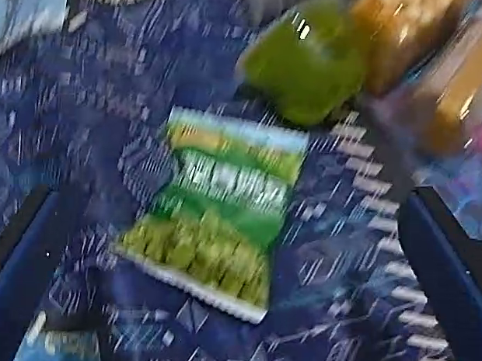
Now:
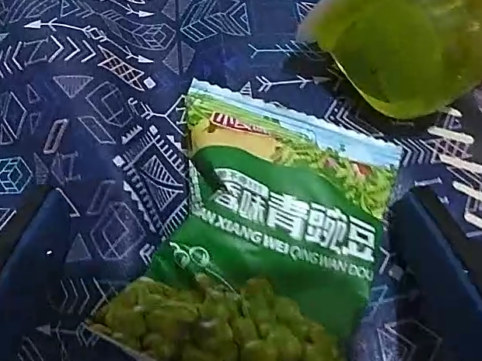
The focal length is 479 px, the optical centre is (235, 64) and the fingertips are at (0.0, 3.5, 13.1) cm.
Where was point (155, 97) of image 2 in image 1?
[150, 119]
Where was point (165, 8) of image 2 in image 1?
[153, 64]
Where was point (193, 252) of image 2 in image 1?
[170, 202]
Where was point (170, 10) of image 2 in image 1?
[156, 65]
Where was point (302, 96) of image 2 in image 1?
[246, 111]
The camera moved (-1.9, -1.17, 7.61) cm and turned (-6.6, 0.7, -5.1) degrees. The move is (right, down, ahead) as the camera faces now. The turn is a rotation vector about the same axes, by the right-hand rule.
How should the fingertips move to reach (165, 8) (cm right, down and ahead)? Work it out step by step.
In image 1: (153, 64)
Lens distortion: too large to triangulate
Depth by eye ~ 16.1 cm
Right of the camera = (x - centre x) * depth / focal length = (165 - 235) * 16.1 / 479 = -2.4 cm
Down from the camera = (y - centre y) * depth / focal length = (8 - 64) * 16.1 / 479 = -1.9 cm
From the fingertips = (right, down, depth) - fingertips = (-2.4, -1.9, 16.1) - (0.0, 3.5, 13.1) = (-2.4, -5.4, 3.0) cm
Between the fingers? no
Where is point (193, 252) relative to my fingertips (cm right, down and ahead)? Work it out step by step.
In image 1: (170, 202)
Lens distortion: large, but it has little effect on this depth
With the camera's turn undone = (170, 202) rotated by (6.6, -0.7, 5.1) degrees = (156, 138)
Parallax in y = 138 - 252 = -114 px
Pixels from centre = 138 - 64 = 74 px
Depth = (focal length * move down - pixels from centre * move ahead) / parallax = (479 * (-1.17) - 74 * 7.61) / (-114) = (-560.43 - 563.14) / (-114) = -1123.57 / (-114) = 9.9 cm
Right of the camera ~ -0.9 cm
Down from the camera ~ 4.1 cm
From the fingertips = (right, down, depth) - fingertips = (-0.9, 4.1, 9.9) - (0.0, 3.5, 13.1) = (-0.9, 0.6, -3.2) cm
Between the fingers? maybe
